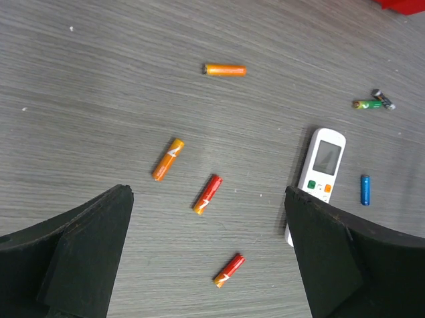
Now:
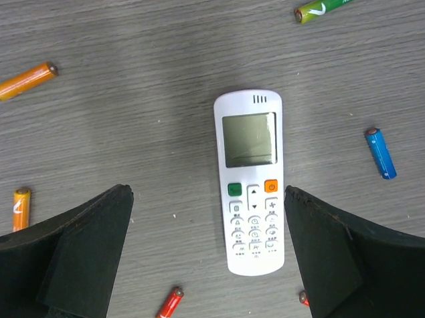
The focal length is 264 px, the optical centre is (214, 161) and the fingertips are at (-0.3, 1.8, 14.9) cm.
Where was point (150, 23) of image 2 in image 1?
[297, 74]
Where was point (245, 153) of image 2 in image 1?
[322, 164]
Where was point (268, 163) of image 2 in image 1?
[330, 174]
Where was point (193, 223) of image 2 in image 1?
[268, 204]
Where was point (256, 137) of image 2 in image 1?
[330, 157]
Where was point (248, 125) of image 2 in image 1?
[329, 149]
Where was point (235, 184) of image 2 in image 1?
[313, 181]
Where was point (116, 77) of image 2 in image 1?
[268, 93]
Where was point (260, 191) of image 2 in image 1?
[322, 190]
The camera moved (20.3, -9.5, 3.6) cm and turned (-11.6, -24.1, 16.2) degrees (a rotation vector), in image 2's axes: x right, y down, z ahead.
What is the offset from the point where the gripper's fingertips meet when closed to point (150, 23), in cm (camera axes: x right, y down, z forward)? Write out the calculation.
Match in image 1: (297, 74)
Lens distortion: small
Corrected for the turn = (297, 74) rotated by (11.6, 24.1, -16.2) degrees = (415, -72)
Shift in x = 415 - 150 = 265 px
Pixels from centre = 415 - 214 = 201 px
Depth = (focal length * move right - pixels from centre * move ahead) / shift = (264 * 20.3 - 201 * 3.6) / 265 = (5359.2 - 723.6) / 265 = 4635.6 / 265 = 17.5 cm
Right of the camera ~ -4.2 cm
Down from the camera ~ -9.3 cm
From the fingertips = (right, down, depth) - fingertips = (-4.2, -9.3, 17.5) - (-0.3, 1.8, 14.9) = (-3.9, -11.1, 2.6) cm
Is that point where the fingertips would close? no
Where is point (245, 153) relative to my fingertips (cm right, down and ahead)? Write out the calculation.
Match in image 1: (322, 164)
Lens distortion: small
Corrected for the turn = (322, 164) rotated by (11.6, 24.1, -16.2) degrees = (483, 39)
Shift in x = 483 - 245 = 238 px
Pixels from centre = 483 - 214 = 269 px
Depth = (focal length * move right - pixels from centre * move ahead) / shift = (264 * 20.3 - 269 * 3.6) / 238 = (5359.2 - 968.4) / 238 = 4390.8 / 238 = 18.4 cm
Right of the camera = (x - centre x) * depth / focal length = (245 - 214) * 18.4 / 264 = 2.2 cm
Down from the camera = (y - centre y) * depth / focal length = (153 - 161) * 18.4 / 264 = -0.6 cm
From the fingertips = (right, down, depth) - fingertips = (2.2, -0.6, 18.4) - (-0.3, 1.8, 14.9) = (2.5, -2.4, 3.5) cm
Is that point where the fingertips would close? no
